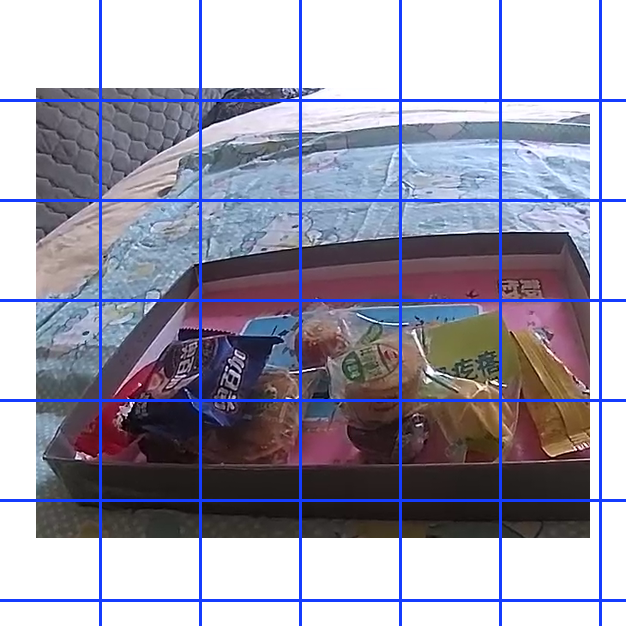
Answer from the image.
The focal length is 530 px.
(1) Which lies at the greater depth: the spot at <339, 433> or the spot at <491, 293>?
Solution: The spot at <491, 293>.
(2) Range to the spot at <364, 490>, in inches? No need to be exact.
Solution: 8 inches.
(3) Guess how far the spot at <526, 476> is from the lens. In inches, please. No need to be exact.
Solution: 7 inches.
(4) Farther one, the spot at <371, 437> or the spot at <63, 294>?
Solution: The spot at <63, 294>.
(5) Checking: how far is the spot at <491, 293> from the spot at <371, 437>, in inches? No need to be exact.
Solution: 7 inches.
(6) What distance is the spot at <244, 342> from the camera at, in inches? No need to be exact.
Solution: 10 inches.
